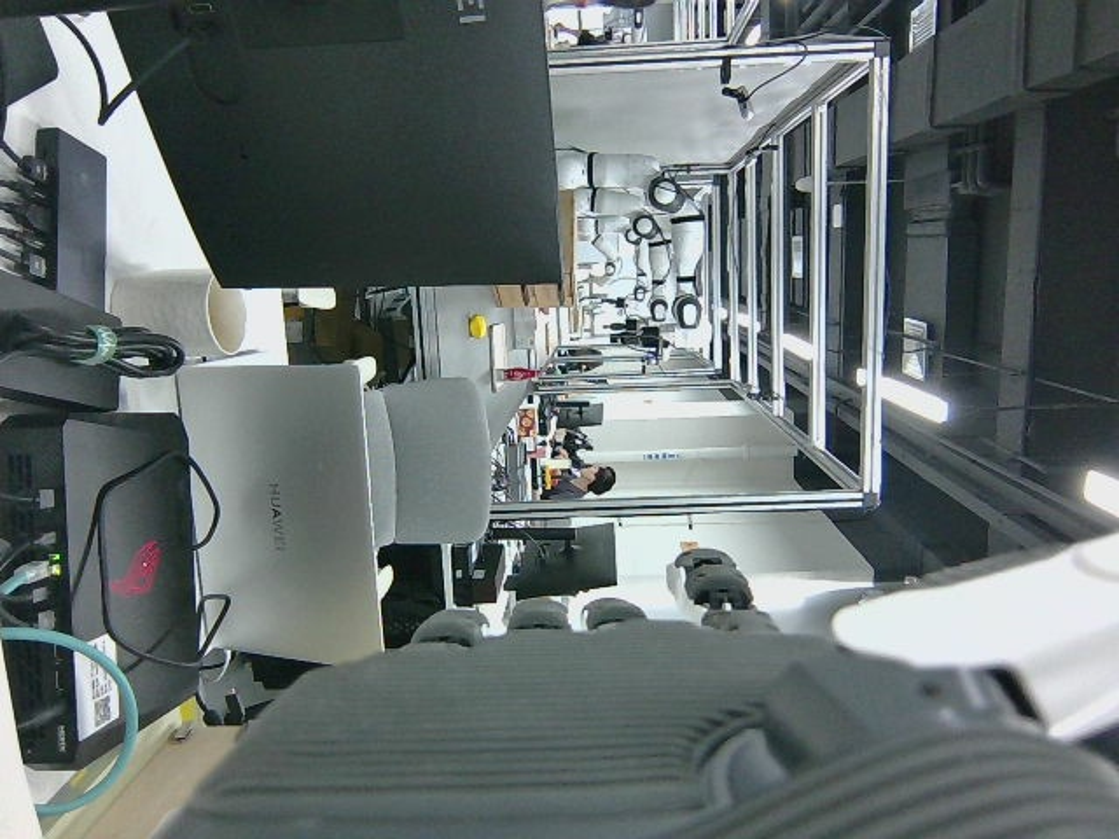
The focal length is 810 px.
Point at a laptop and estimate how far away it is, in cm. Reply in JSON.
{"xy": [280, 516], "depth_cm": 82.0}
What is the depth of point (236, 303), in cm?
81.5
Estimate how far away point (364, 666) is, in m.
0.106
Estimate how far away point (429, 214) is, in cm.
68.5
